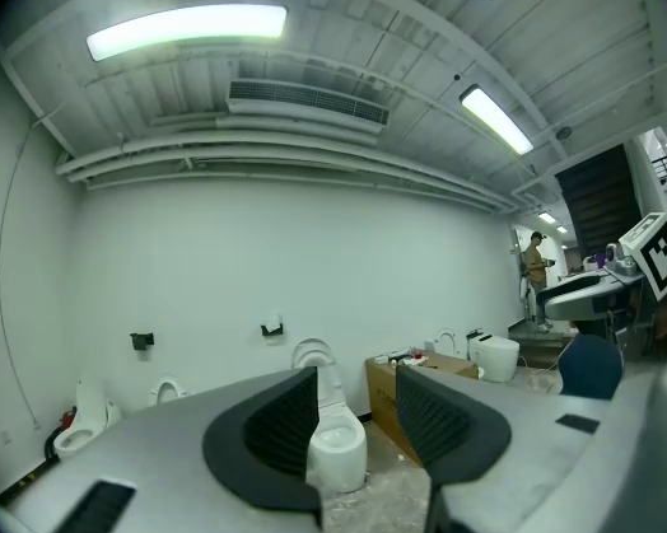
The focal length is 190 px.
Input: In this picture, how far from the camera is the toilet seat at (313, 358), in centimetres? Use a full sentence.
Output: The toilet seat at (313, 358) is at a depth of 145.6 centimetres.
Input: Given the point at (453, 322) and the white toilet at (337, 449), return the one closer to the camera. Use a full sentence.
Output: Between the point at (453, 322) and the white toilet at (337, 449), the one more in the foreground is the white toilet at (337, 449).
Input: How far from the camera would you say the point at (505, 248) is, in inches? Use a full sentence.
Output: The depth of the point at (505, 248) is 118.0 inches.
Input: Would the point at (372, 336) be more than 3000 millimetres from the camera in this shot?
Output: No
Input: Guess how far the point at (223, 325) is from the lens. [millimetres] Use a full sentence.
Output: Along the camera's viewing axis, the point at (223, 325) is 1512 millimetres out.
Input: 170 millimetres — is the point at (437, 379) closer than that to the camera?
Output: Yes
